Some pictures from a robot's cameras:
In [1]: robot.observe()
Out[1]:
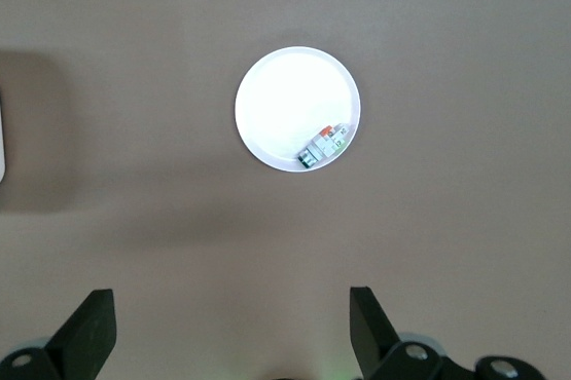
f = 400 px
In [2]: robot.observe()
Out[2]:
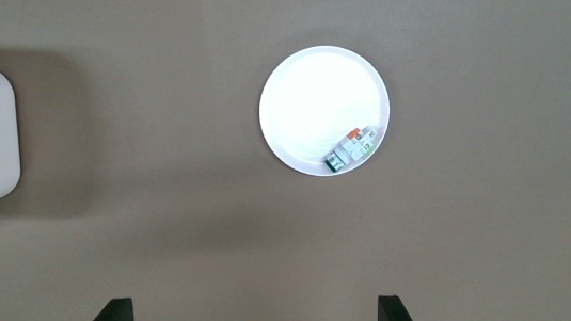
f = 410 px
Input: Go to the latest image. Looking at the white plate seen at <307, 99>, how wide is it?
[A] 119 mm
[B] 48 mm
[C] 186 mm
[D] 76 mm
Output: C
